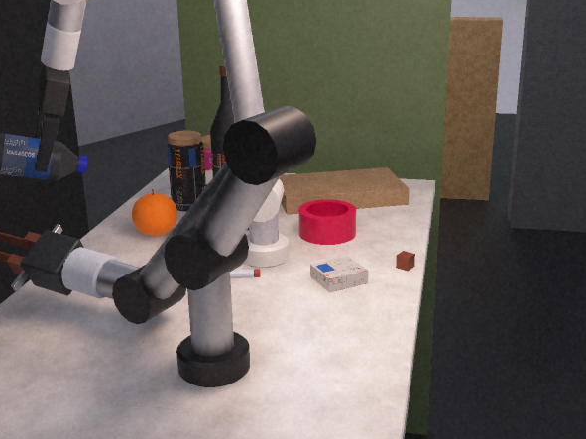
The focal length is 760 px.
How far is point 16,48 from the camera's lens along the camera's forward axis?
1568mm

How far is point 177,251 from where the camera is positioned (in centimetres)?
89.1

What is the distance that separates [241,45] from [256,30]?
0.68 metres

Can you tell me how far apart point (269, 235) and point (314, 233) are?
0.12 meters

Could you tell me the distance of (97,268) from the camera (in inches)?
42.00

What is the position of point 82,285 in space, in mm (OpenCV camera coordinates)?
(-294, 93, 1074)

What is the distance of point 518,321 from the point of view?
8.856 feet

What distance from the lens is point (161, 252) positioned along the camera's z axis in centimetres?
97.7

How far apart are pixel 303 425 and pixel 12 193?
97.6cm

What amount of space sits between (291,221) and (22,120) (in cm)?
61.6

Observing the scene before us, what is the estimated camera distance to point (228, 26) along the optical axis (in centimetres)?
114.1

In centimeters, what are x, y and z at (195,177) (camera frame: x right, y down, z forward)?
(-19.0, -8.2, 149.6)

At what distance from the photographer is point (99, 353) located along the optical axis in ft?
3.35

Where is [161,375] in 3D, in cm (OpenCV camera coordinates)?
(-16.7, 19.7, 96.7)

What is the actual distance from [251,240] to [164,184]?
1.555 feet

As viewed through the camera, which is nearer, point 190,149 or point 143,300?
point 143,300

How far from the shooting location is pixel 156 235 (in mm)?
1390

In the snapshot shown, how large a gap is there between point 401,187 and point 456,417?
0.95m

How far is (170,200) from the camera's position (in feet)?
4.56
